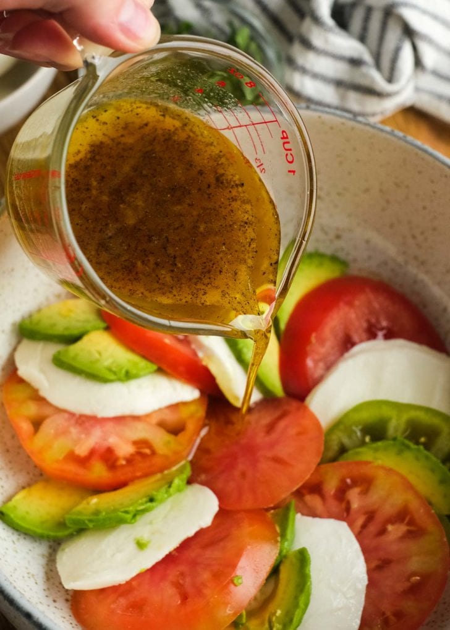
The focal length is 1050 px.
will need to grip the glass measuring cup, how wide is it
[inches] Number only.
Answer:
4.0
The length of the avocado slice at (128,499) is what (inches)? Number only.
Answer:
2.0
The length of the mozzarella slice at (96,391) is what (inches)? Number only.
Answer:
2.8
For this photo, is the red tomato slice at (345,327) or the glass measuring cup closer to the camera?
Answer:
glass measuring cup
